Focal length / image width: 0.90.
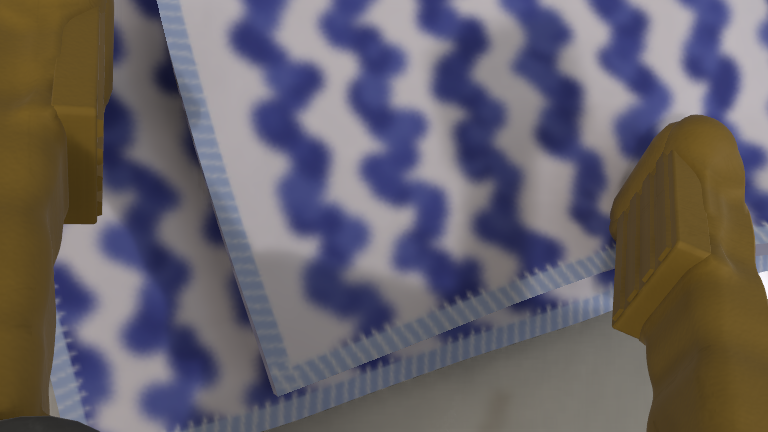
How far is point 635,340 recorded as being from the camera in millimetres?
153

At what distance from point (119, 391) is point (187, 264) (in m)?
0.026

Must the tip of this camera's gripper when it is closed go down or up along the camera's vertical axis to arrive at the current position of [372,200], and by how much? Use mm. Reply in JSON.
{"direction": "down", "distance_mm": 19}

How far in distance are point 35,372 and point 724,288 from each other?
9.1 centimetres

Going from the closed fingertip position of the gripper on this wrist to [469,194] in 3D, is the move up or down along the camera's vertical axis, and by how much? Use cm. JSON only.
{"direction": "down", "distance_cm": 1.8}

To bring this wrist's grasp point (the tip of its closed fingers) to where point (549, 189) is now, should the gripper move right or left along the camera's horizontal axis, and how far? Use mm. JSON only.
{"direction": "right", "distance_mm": 33}

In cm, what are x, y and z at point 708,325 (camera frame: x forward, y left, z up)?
(9.8, -4.6, -1.5)

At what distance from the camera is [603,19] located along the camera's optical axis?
5.76 inches

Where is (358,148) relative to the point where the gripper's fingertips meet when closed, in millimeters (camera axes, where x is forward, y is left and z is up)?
(1, 6, -9)

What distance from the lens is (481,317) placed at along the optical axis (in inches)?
5.54

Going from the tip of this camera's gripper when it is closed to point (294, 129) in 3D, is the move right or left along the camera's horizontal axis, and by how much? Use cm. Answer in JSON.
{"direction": "left", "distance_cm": 1.8}

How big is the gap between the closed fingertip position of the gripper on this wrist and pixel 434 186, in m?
0.019

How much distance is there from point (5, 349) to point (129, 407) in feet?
0.219

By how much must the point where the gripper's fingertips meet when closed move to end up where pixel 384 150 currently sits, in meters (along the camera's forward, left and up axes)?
(0.002, 0.001, -0.009)

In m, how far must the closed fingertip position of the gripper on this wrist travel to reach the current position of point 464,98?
0.016

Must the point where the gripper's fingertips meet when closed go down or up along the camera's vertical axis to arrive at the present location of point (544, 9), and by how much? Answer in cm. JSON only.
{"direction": "up", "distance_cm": 2.1}

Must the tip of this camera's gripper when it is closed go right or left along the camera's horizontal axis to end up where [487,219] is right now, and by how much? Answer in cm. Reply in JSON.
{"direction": "right", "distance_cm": 1.9}

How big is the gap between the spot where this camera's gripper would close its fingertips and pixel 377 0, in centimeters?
2.1

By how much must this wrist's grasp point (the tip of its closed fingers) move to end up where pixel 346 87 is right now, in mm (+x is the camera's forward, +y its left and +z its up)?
(2, 8, 3)

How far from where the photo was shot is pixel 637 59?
14.6 cm
